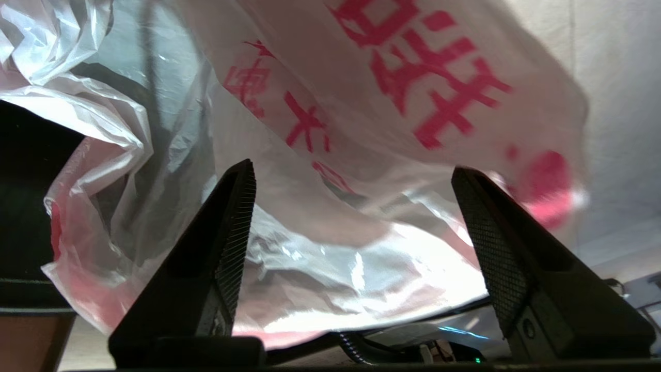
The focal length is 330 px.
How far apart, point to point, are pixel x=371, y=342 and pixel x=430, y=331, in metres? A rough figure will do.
approximately 0.07 metres

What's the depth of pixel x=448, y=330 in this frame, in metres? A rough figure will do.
approximately 0.38 metres

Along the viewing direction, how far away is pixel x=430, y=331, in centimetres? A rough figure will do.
approximately 38 centimetres

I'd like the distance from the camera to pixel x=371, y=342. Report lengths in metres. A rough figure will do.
approximately 0.36 metres

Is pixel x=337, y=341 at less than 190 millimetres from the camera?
no

